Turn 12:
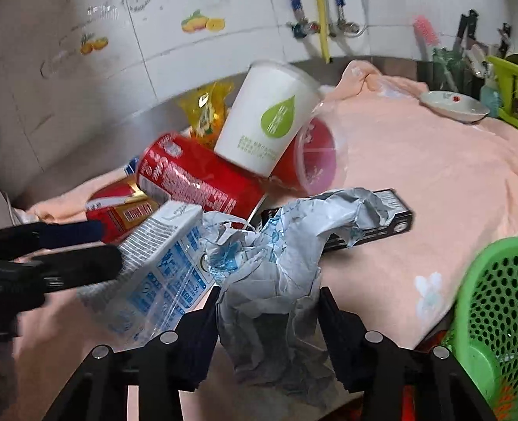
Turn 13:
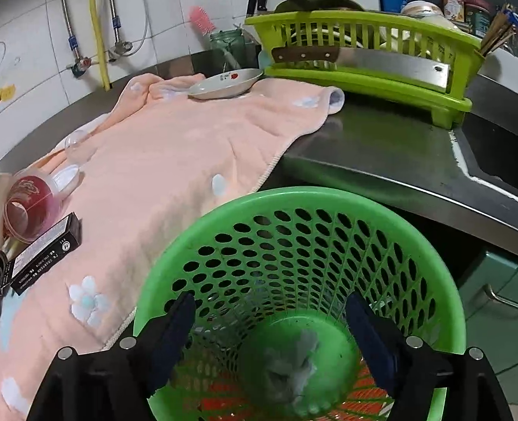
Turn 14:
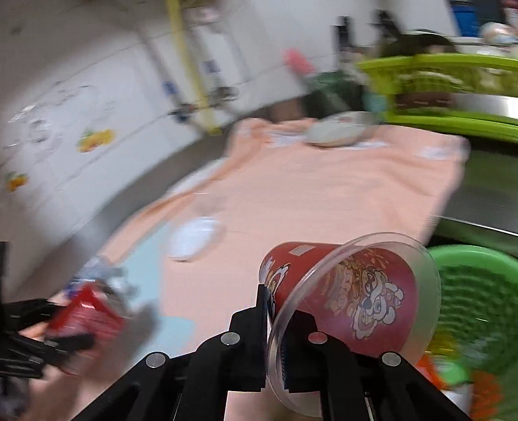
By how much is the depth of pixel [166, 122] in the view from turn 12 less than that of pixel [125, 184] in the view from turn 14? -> 8.0 centimetres.
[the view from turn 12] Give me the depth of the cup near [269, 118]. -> About 16.6 centimetres.
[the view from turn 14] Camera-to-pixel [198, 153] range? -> About 64.4 centimetres.
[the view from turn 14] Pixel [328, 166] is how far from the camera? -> About 42.2 centimetres.
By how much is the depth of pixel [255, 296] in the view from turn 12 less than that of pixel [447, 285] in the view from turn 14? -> 12.3 centimetres.
